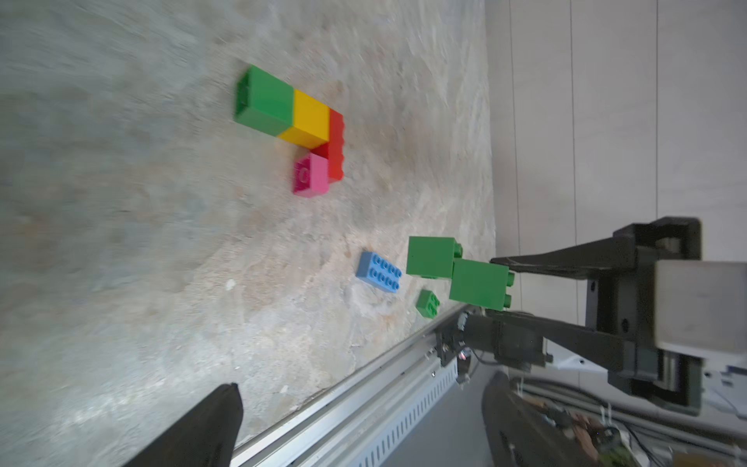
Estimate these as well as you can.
**Taking horizontal pixel position as a number rising toward the right, does the small green brick at (429, 304) score lower than the yellow brick at (307, 133)?
[1] no
[2] yes**
[1]

**To help a person at the camera spot the yellow brick at (307, 133), should I tell them it's left or right of the small green brick at (429, 304)?
[1] right
[2] left**
[2]

**With pixel rows counted downward from the top edge, which has the larger row number, the blue brick at (379, 273) or the yellow brick at (307, 133)?
[1] the yellow brick
[2] the blue brick**
[2]

